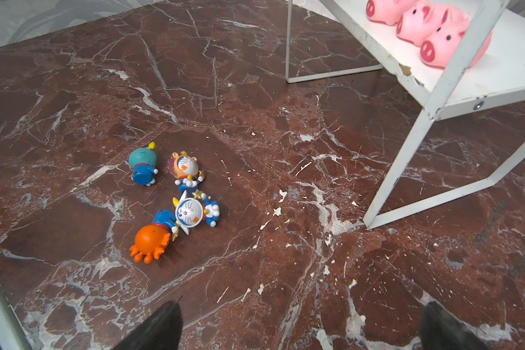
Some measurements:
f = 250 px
Query: Would turning the camera left reduce the error in centring the orange-headed figurine at pixel [153, 236]?
Result: Yes.
Query: To blur out the orange-headed figurine at pixel [153, 236] for privacy, which half of the image can stay sharp, left or right?
Result: Right.
Query: To crop the teal figurine at pixel [144, 158] out of the photo while keeping the orange-headed figurine at pixel [153, 236], which edge should you trim from: bottom or top?
Result: Top.
